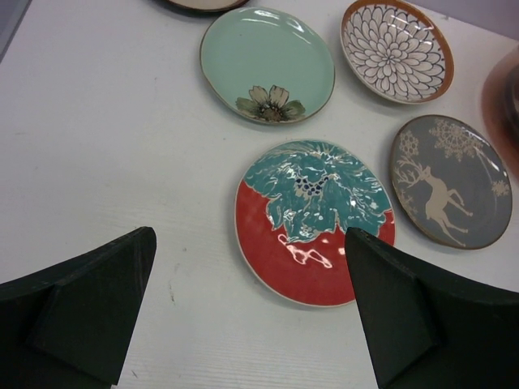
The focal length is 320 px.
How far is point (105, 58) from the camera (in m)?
0.407
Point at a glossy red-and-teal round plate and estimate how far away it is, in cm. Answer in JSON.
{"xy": [309, 190], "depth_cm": 41.1}
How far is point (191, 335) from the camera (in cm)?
34.1
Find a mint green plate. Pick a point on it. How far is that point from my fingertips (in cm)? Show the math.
Where the fingertips would meet: pixel (249, 234), depth ≈ 14.9 cm
Mint green plate: pixel (265, 62), depth ≈ 45.6 cm
Forward = object depth − fingertip depth = 45.6 − 14.9 = 30.7 cm
Right of the fingertips ≈ 1.2 cm
Down from the fingertips ≈ -21.3 cm
Straight-line distance = √(forward² + right² + down²) = √(30.7² + 1.2² + (-21.3)²) = 37.4 cm
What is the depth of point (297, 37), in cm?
47.8
